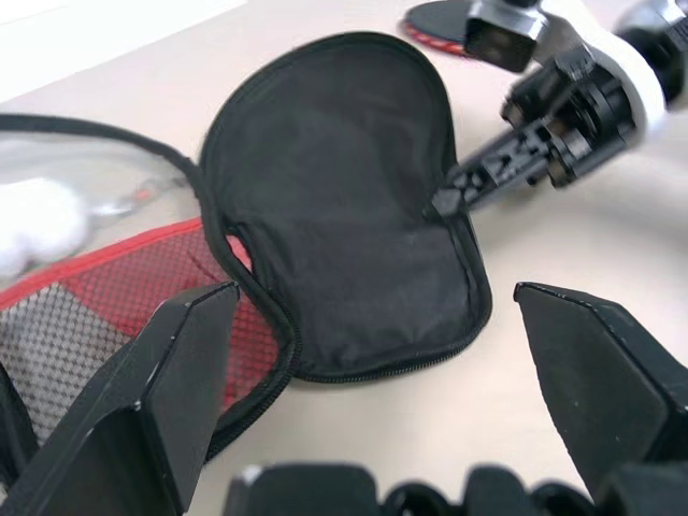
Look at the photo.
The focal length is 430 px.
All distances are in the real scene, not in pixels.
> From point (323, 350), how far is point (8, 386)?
Roughly 135 mm.
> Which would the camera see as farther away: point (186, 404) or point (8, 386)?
Point (8, 386).
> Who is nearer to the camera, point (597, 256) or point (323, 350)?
Point (323, 350).
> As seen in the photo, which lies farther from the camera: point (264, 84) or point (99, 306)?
Point (264, 84).
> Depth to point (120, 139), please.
Roughly 308 mm.
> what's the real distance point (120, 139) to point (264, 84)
Roughly 113 mm.
